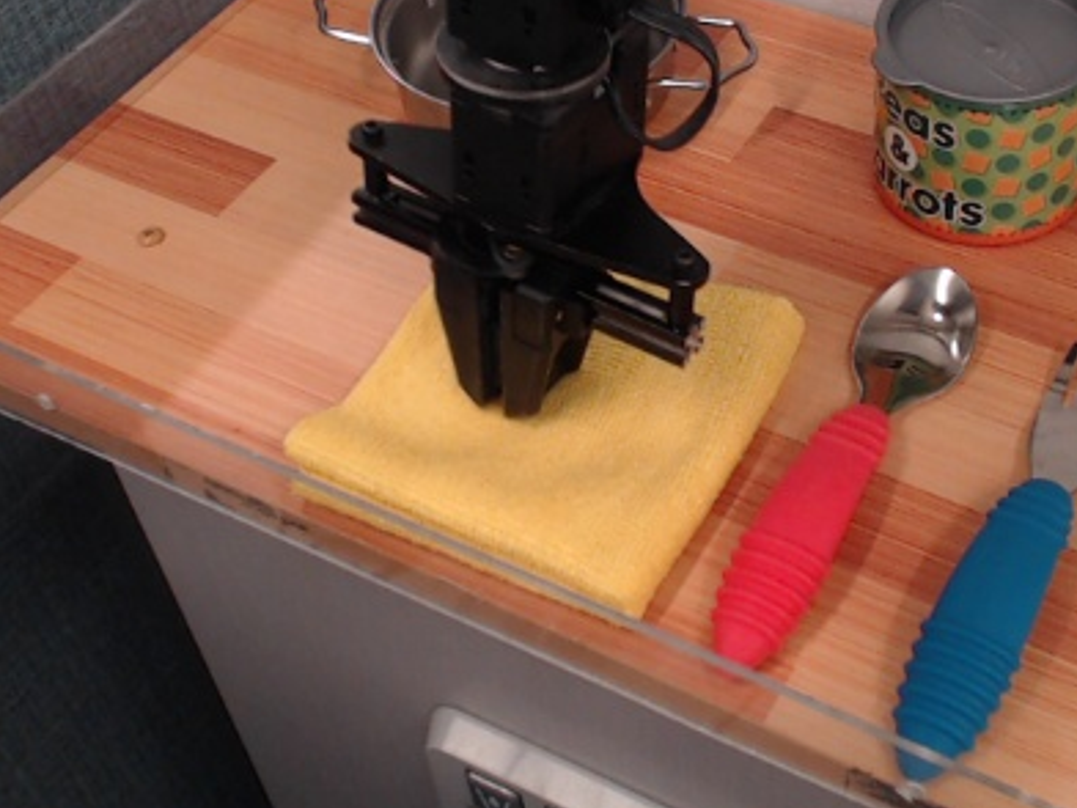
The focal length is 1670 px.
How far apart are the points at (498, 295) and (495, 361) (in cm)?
2.1
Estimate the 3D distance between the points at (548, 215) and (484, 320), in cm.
5.1
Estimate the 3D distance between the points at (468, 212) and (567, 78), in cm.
5.3
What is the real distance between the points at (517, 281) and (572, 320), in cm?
1.9
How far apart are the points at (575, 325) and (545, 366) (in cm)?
1.4
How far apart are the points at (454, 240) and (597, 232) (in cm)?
4.0
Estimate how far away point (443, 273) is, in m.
0.42
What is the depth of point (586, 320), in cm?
42.3
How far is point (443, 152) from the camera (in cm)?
42.4
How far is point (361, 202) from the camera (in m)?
0.44
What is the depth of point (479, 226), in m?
0.41
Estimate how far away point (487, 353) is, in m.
0.45
